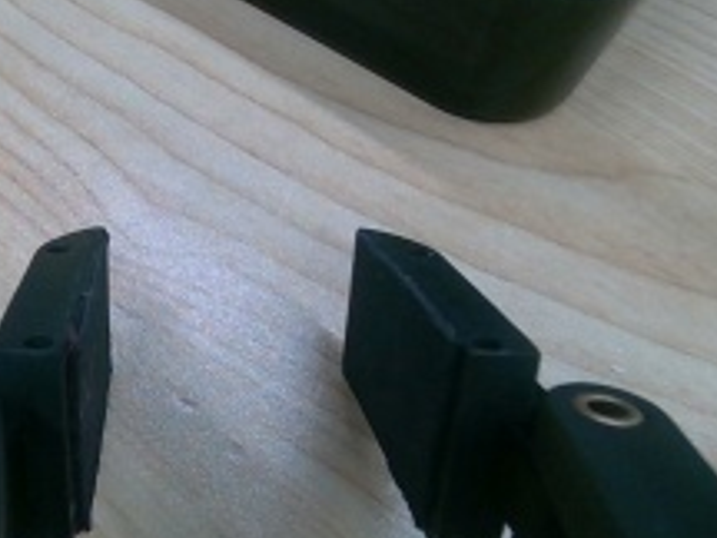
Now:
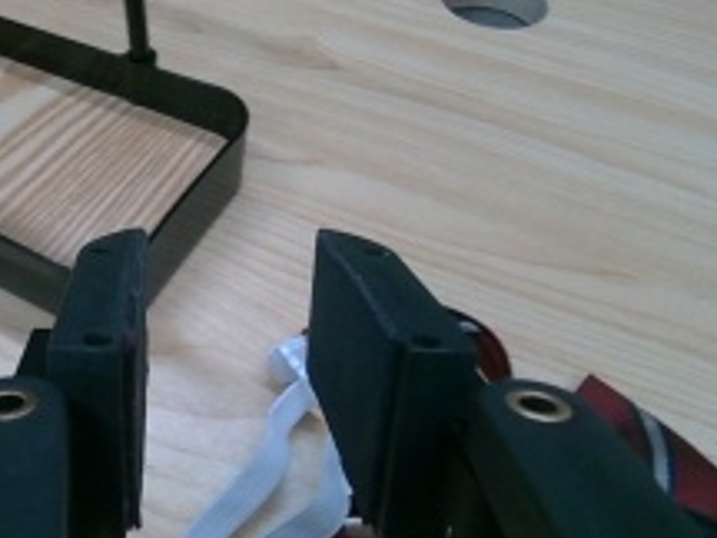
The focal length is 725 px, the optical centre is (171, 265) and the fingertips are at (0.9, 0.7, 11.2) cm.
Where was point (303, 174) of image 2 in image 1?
out of view
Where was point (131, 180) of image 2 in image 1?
out of view
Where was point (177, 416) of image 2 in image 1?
[654, 287]
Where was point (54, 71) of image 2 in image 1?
out of view
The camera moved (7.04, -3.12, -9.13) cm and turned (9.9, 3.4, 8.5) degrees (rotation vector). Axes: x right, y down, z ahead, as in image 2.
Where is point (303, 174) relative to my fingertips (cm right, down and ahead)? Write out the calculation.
In image 1: out of view, so can't triangulate
Depth by eye: about 27.4 cm
Right of the camera = (x - centre x) * depth / focal length = (303 - 171) * 27.4 / 725 = 5.0 cm
Down from the camera = (y - centre y) * depth / focal length = (174 - 265) * 27.4 / 725 = -3.4 cm
Offset = (right, down, depth) - fingertips = (5.0, -3.4, 27.4) - (0.9, 0.7, 11.2) = (4.1, -4.1, 16.2) cm
Between the fingers? no
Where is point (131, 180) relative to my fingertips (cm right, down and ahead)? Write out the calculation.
In image 1: out of view, so can't triangulate
Depth by eye: about 26.2 cm
Right of the camera = (x - centre x) * depth / focal length = (131 - 171) * 26.2 / 725 = -1.4 cm
Down from the camera = (y - centre y) * depth / focal length = (180 - 265) * 26.2 / 725 = -3.1 cm
Offset = (right, down, depth) - fingertips = (-1.4, -3.1, 26.2) - (0.9, 0.7, 11.2) = (-2.3, -3.8, 15.0) cm
Between the fingers? no
